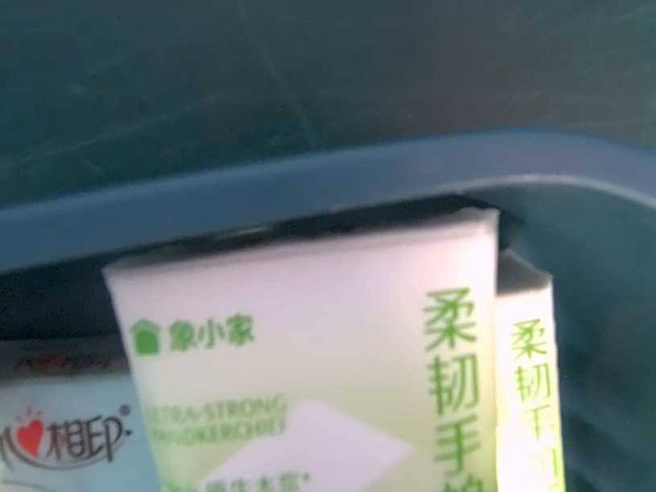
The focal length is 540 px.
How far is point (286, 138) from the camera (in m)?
0.120
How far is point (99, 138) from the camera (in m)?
0.115
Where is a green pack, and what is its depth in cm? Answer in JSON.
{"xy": [305, 374], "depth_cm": 7.3}
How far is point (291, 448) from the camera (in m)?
0.074
